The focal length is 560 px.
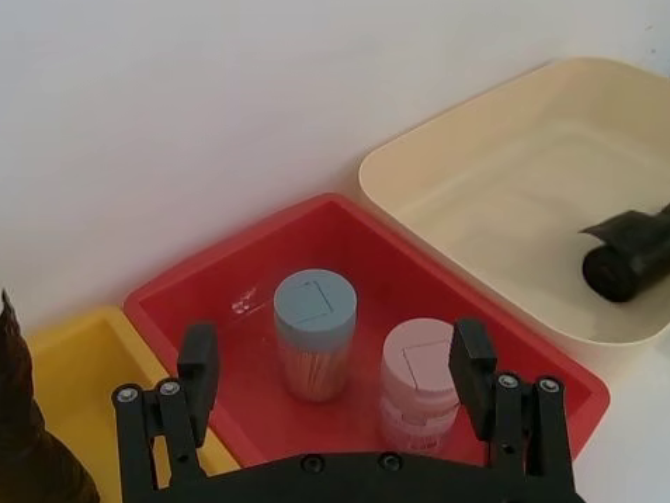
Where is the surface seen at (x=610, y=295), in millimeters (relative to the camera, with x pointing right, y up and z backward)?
(224, -36, -448)

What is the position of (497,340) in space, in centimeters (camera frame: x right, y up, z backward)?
(10.3, -5.6, -34.7)

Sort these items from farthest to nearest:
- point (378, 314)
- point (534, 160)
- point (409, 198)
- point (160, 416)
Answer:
point (534, 160) → point (409, 198) → point (378, 314) → point (160, 416)

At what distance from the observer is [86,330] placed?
0.331m

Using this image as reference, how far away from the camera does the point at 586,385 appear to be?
1.011 ft

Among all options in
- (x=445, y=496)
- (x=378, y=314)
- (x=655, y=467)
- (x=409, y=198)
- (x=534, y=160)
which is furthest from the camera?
(x=534, y=160)

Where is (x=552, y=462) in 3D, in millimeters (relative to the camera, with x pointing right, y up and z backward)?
(53, -51, -131)

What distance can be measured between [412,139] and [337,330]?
0.737ft

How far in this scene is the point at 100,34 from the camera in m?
0.278

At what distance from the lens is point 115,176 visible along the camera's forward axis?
12.71 inches

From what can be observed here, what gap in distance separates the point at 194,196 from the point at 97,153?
0.246ft

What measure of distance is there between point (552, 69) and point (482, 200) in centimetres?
16.5

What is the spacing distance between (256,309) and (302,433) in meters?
0.110

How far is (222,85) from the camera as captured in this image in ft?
1.121

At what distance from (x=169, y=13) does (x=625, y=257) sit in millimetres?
360

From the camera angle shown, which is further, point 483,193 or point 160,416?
point 483,193

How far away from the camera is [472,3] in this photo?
0.464m

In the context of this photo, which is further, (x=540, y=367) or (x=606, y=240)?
(x=606, y=240)

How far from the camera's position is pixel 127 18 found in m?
0.283

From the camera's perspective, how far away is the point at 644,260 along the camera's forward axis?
42.2cm

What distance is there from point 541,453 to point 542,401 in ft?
0.048

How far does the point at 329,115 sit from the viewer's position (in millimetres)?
418

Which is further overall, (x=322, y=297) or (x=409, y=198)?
(x=409, y=198)
